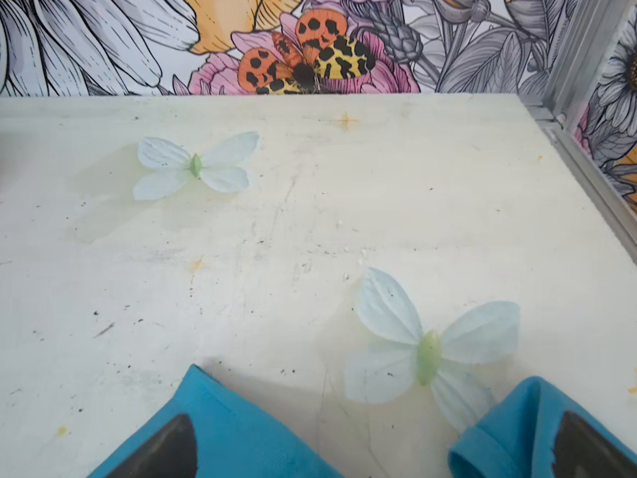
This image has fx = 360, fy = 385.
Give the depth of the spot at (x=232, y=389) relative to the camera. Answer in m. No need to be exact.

0.21

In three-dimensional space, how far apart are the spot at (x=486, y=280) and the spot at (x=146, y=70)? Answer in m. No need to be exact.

0.41

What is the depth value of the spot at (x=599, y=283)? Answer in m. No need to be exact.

0.22

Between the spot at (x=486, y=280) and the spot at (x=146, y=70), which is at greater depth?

spot at (x=146, y=70)

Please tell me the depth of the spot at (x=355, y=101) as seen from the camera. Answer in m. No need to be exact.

0.39

